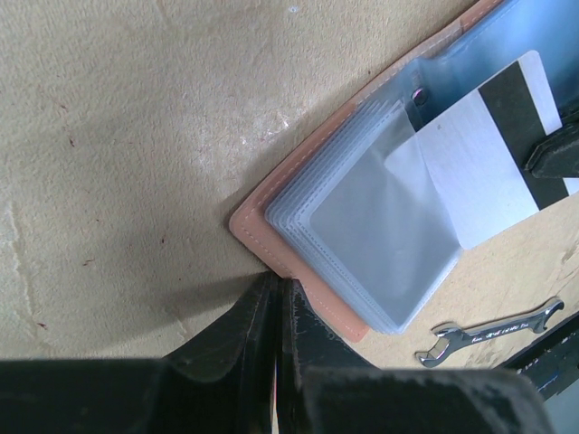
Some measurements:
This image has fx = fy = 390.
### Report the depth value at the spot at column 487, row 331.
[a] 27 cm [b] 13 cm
a

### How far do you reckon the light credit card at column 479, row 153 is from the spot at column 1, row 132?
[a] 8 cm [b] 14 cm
b

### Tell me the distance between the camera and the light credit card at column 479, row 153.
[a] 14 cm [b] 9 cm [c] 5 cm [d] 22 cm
a

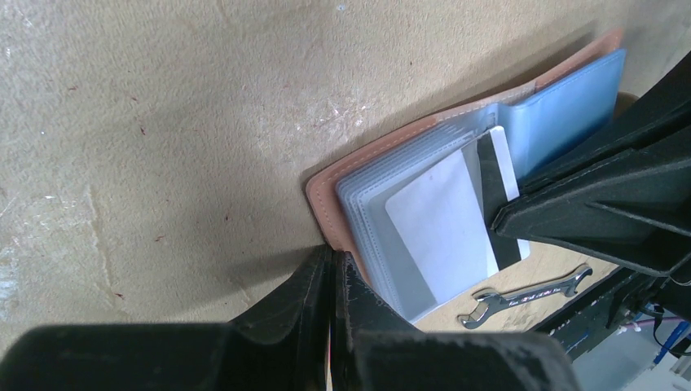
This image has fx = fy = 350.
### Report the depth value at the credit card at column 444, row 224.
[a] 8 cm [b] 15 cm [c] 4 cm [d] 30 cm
b

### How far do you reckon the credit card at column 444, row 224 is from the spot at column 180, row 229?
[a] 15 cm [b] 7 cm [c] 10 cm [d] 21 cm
c

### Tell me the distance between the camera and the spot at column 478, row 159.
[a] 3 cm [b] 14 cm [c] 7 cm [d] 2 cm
b

